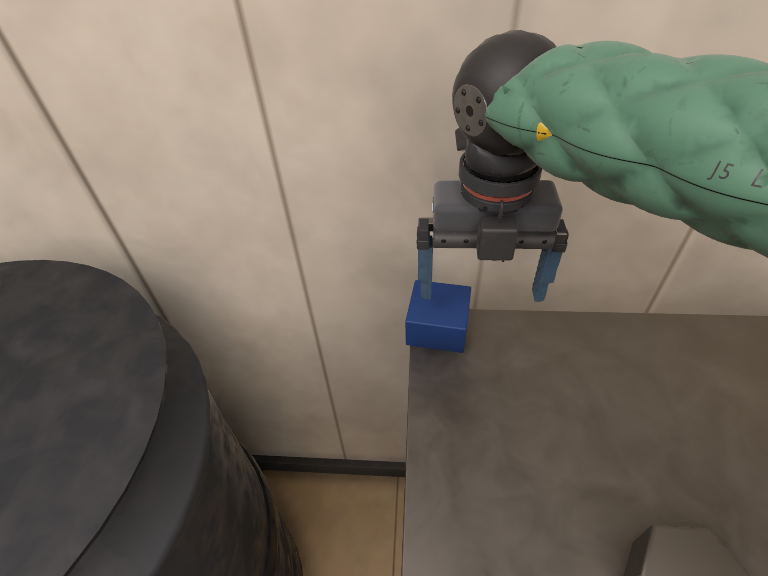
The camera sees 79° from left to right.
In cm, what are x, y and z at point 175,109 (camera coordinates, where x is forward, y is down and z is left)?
(56.7, -21.8, 25.4)

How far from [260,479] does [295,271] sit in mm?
421

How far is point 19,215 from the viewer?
2.319 ft

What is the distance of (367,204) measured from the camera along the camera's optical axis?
647 millimetres

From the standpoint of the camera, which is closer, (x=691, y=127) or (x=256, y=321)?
(x=691, y=127)

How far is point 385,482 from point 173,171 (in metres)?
0.960

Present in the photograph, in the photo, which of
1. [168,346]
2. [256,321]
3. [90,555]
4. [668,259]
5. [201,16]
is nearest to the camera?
[90,555]

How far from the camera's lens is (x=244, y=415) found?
1.108 metres

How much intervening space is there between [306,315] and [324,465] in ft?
1.923

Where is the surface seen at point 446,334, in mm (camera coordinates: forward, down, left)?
(532, 53, -72)

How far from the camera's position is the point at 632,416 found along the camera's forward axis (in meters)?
0.485

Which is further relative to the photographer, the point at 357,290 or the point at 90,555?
the point at 357,290

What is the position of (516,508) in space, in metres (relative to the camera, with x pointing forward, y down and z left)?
(0.427, 0.202, -0.122)

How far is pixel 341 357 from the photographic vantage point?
0.912m

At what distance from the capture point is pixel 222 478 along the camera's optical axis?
2.021 ft

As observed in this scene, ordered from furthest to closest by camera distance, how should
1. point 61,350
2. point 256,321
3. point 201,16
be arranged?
point 256,321, point 61,350, point 201,16

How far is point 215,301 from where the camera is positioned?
818 mm

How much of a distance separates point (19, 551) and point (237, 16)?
536mm

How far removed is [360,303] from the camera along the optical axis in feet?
2.608

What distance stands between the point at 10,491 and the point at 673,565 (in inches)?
22.16

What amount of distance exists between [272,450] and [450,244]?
0.995m

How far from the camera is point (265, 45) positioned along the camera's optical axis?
0.506 metres
